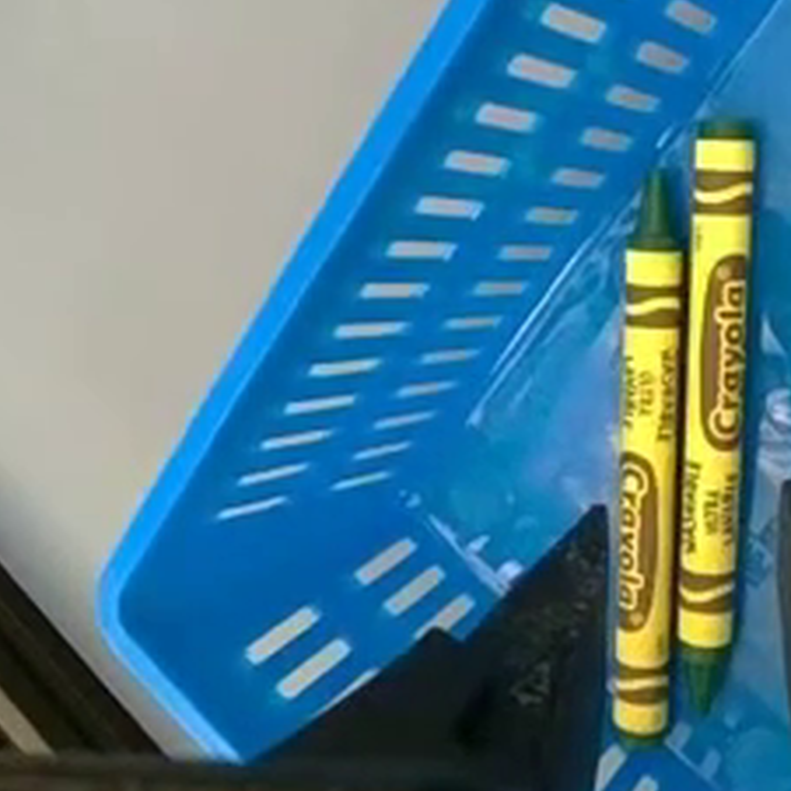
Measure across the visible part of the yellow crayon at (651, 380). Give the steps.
Real span: about 8.9 cm
Edges: (639, 740), (658, 173)
Span in pixels = sqrt((658 - 639)^2 + (740 - 173)^2) = 567 px
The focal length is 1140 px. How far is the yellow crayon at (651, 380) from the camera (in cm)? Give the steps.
Distance from the camera = focal length * real span / span in pixels = 1140 * 8.9 / 567 = 17.9 cm
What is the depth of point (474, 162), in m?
0.141
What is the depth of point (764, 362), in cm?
17.0
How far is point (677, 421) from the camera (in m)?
0.171
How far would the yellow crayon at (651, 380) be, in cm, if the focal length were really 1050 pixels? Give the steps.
Distance from the camera = focal length * real span / span in pixels = 1050 * 8.9 / 567 = 16.5 cm
